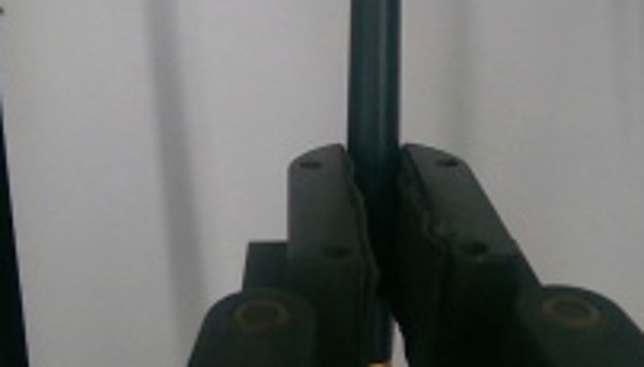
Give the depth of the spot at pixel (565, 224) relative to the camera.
195 millimeters

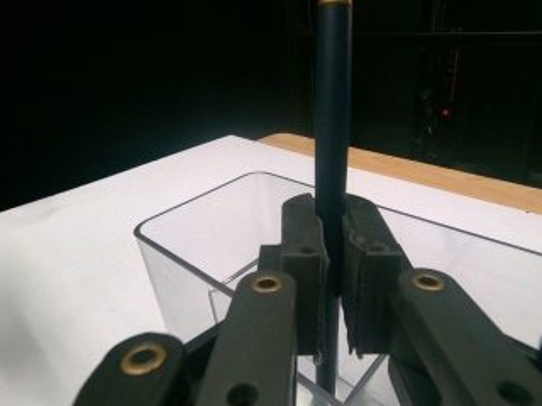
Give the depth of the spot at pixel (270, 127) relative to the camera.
1370 millimeters

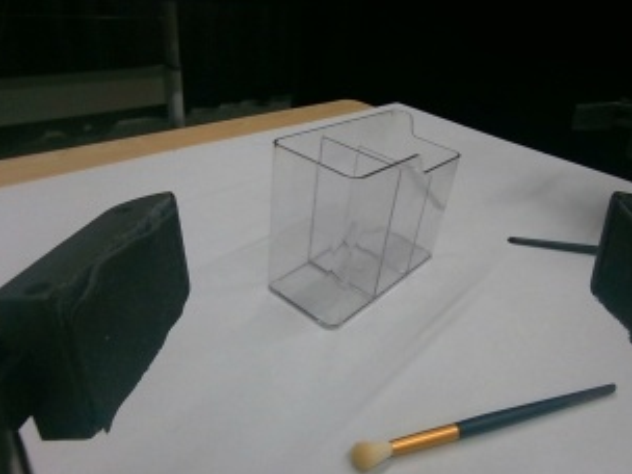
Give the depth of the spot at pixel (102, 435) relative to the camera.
209 millimeters

